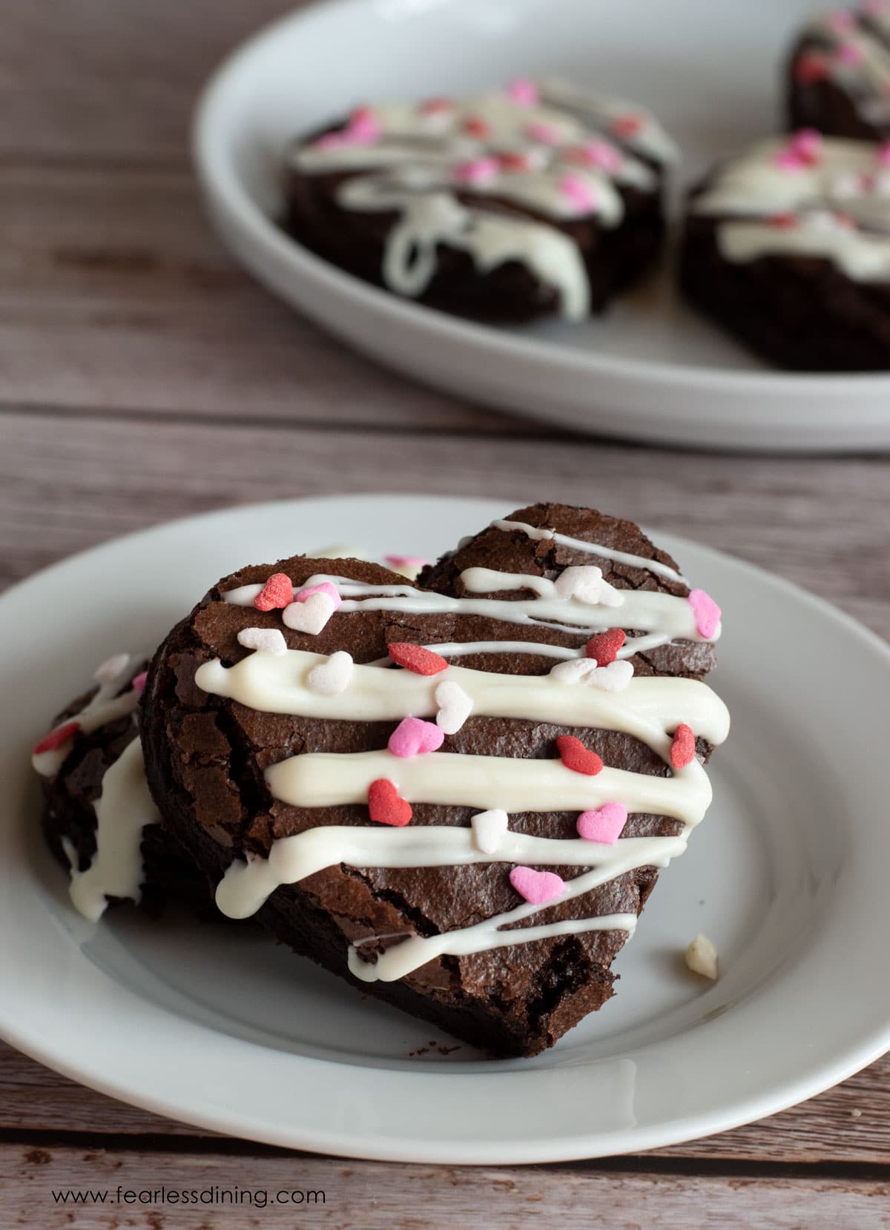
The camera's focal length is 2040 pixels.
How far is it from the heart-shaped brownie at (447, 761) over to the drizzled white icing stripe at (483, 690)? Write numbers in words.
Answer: One centimetre.
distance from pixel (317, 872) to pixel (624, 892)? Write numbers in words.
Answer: Four centimetres.
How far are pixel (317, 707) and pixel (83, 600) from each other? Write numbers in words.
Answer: Seven centimetres.
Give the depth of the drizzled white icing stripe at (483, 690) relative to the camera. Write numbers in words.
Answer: Twenty-seven centimetres.
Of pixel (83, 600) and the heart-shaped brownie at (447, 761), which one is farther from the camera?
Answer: Pixel (83, 600).
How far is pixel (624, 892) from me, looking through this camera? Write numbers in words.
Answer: Twenty-seven centimetres.
